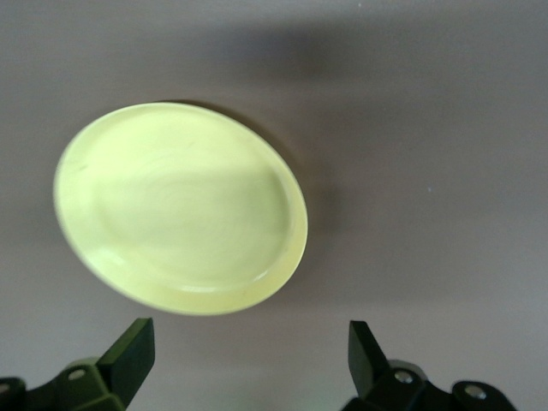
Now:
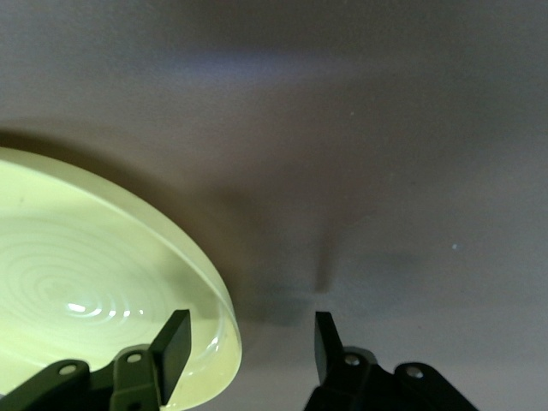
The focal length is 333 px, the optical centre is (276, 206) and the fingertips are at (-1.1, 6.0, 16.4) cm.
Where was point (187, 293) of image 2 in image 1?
[269, 205]
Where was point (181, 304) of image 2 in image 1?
[261, 216]
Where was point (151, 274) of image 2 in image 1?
[246, 187]
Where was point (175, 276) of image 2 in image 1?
[263, 186]
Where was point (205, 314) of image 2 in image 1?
[277, 228]
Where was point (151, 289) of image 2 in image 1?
[244, 202]
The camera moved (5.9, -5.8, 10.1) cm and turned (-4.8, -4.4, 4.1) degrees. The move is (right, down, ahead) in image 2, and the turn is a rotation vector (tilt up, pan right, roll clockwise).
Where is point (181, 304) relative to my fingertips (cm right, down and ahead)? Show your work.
In image 1: (261, 216)
Lens distortion: small
Without the rotation = (261, 216) rotated by (4.8, 4.4, -4.1) degrees = (286, 188)
Shift in y = 188 − 304 = -116 px
Pixels from centre = 188 − 206 = -18 px
Depth = (focal length × move down − pixels from centre × move ahead) ÷ shift = (333 × (-5.8) − (-18) × 10.1) ÷ (-116) = (-1931.4 − (-181.8)) ÷ (-116) = -1749.6 ÷ (-116) = 15.1 cm
Right of the camera = (x − centre x) × depth ÷ focal length = (181 − 276) × 15.1 ÷ 333 = -4.3 cm
Down from the camera = (y − centre y) × depth ÷ focal length = (304 − 206) × 15.1 ÷ 333 = 4.4 cm
From the fingertips = (right, down, depth) − fingertips = (-4.3, 4.4, 15.1) − (-1.1, 6.0, 16.4) = (-3.2, -1.6, -1.3) cm
Between the fingers? maybe
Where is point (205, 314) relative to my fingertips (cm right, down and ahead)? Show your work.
In image 1: (277, 228)
Lens distortion: small
Without the rotation = (277, 228) rotated by (4.8, 4.4, -4.1) degrees = (303, 199)
Shift in y = 199 − 314 = -115 px
Pixels from centre = 199 − 206 = -7 px
Depth = (focal length × move down − pixels from centre × move ahead) ÷ shift = (333 × (-5.8) − (-7) × 10.1) ÷ (-115) = (-1931.4 − (-70.7)) ÷ (-115) = -1860.7 ÷ (-115) = 16.2 cm
Right of the camera = (x − centre x) × depth ÷ focal length = (205 − 276) × 16.2 ÷ 333 = -3.5 cm
Down from the camera = (y − centre y) × depth ÷ focal length = (314 − 206) × 16.2 ÷ 333 = 5.3 cm
From the fingertips = (right, down, depth) − fingertips = (-3.5, 5.3, 16.2) − (-1.1, 6.0, 16.4) = (-2.4, -0.7, -0.2) cm
Between the fingers? maybe
